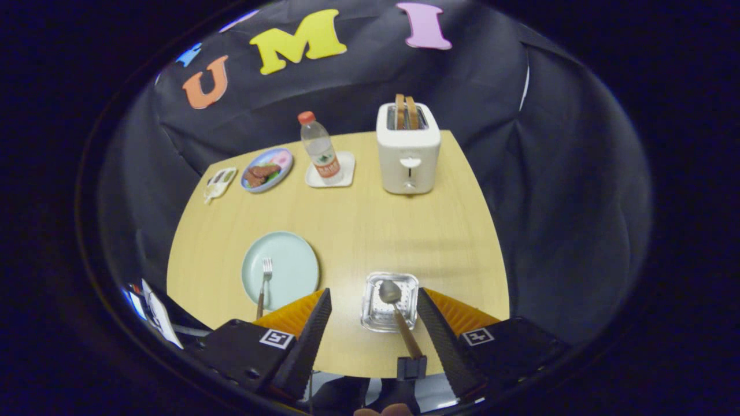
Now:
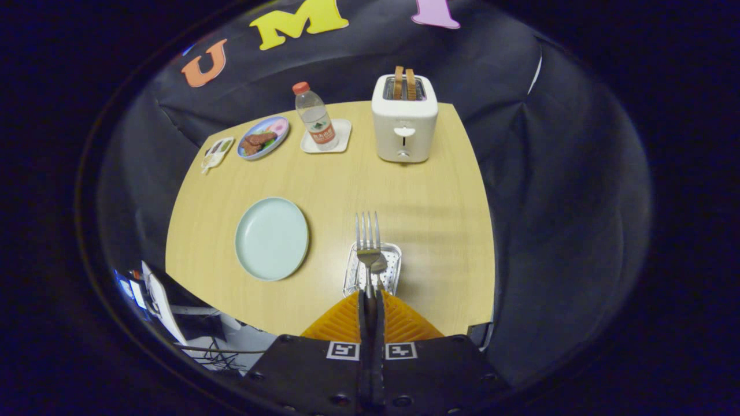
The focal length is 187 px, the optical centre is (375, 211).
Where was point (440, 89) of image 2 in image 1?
[438, 115]
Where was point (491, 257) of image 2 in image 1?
[502, 279]
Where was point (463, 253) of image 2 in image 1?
[475, 278]
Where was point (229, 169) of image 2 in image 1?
[233, 200]
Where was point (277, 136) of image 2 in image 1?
[281, 169]
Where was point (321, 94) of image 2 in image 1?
[326, 125]
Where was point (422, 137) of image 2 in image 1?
[427, 167]
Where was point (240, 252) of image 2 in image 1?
[246, 283]
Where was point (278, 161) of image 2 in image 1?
[283, 194]
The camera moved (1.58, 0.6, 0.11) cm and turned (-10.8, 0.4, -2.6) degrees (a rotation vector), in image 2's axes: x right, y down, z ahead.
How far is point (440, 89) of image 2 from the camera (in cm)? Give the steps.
Same point in image 1: (438, 115)
Lens distortion: too large to triangulate
Estimated depth ≈ 52.5 cm
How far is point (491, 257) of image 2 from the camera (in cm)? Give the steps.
Same point in image 1: (502, 279)
Lens distortion: too large to triangulate
Estimated depth ≈ 33.7 cm
